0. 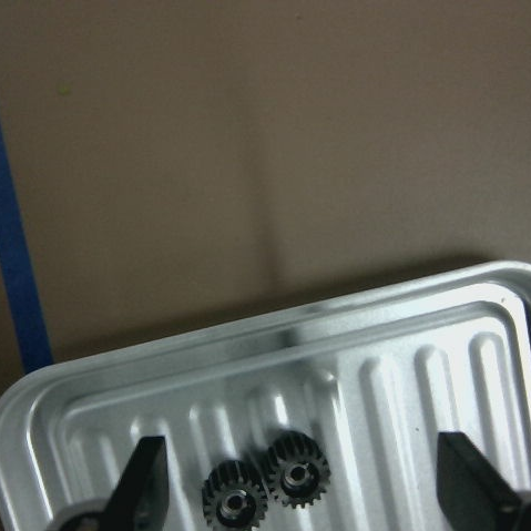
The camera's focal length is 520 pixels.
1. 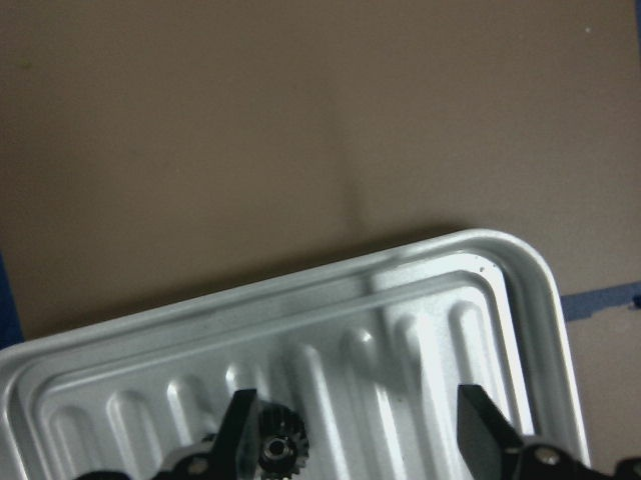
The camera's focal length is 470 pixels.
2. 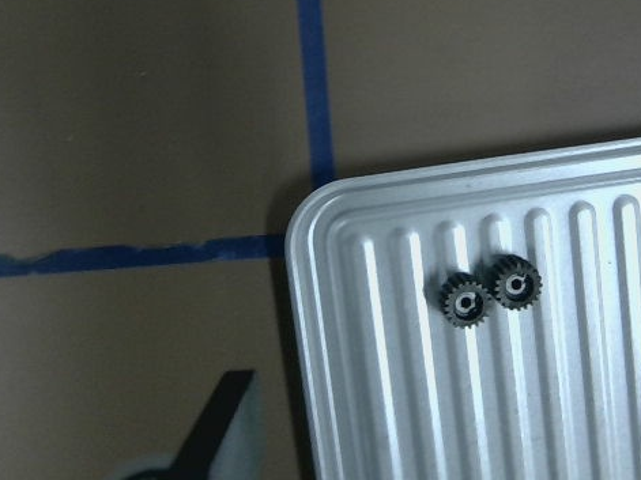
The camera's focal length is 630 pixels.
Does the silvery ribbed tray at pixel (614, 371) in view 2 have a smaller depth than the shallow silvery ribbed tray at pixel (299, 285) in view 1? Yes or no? No.
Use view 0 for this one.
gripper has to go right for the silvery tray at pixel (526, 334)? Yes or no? Yes.
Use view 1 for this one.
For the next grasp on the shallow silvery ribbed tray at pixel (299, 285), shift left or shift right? Left.
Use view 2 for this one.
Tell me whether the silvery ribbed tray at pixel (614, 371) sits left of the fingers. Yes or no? No.
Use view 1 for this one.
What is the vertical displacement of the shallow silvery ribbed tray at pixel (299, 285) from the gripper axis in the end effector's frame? 4.2 cm up.
